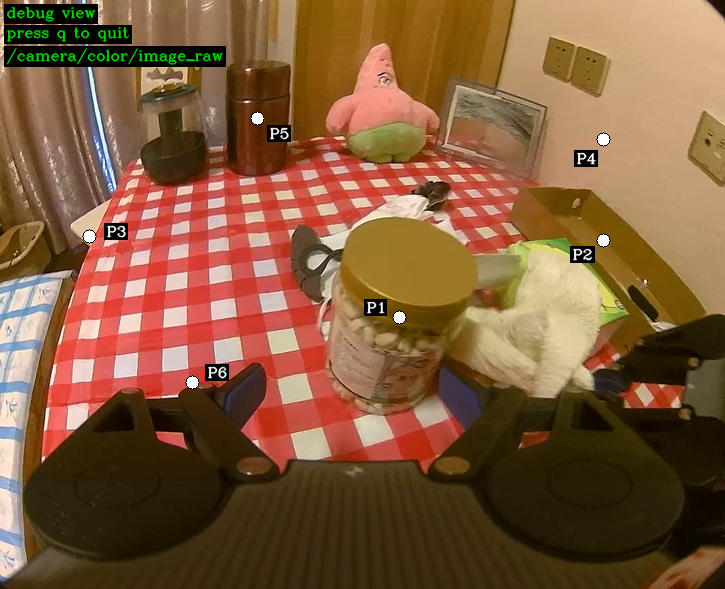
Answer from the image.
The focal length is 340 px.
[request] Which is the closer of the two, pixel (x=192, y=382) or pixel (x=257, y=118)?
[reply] Pixel (x=192, y=382), it seems.
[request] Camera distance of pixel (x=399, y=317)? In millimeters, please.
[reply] 200 millimeters, roughly.
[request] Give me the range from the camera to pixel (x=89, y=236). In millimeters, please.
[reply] 884 millimeters, roughly.
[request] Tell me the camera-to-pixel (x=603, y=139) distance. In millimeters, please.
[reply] Looks like 464 millimeters.
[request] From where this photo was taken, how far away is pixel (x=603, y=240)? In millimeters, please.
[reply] I'd estimate 515 millimeters.
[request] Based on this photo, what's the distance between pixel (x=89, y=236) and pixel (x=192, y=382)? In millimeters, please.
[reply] 1002 millimeters or so.
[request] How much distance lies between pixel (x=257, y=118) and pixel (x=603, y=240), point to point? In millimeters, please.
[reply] Around 663 millimeters, point to point.
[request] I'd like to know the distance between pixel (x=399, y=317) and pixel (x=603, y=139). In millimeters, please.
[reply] Somewhere around 600 millimeters.
